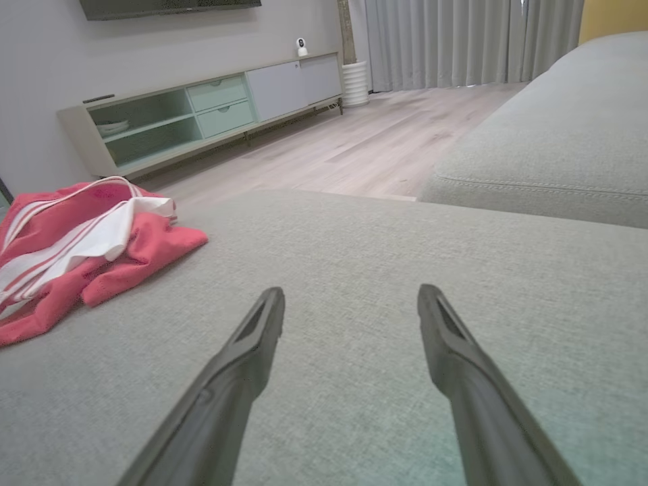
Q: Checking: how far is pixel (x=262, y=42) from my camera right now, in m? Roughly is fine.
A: 2.70 meters.
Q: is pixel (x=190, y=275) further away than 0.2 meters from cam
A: yep
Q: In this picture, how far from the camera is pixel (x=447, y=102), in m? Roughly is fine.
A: 2.75 meters or so.
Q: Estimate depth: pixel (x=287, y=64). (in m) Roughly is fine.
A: The camera is 2.52 meters from pixel (x=287, y=64).
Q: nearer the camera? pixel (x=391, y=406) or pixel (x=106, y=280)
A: Pixel (x=391, y=406).
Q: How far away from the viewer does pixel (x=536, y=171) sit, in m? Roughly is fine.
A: 0.41 meters or so.
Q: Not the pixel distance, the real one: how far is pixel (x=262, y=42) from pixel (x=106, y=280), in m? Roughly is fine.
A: I get 2.91 meters.
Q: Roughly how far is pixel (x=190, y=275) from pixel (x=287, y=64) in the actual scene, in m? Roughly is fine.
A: Approximately 2.61 meters.
